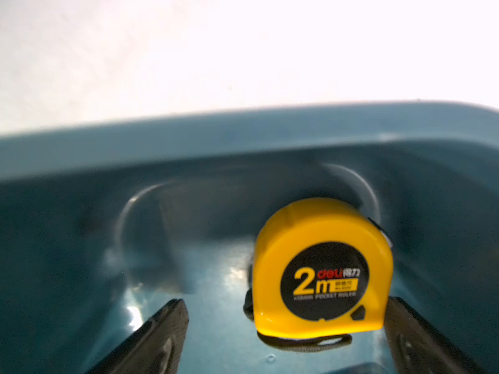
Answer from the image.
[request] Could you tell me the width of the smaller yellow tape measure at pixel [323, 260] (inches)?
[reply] 2.2 inches
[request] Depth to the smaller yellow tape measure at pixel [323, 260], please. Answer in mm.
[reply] 80 millimetres
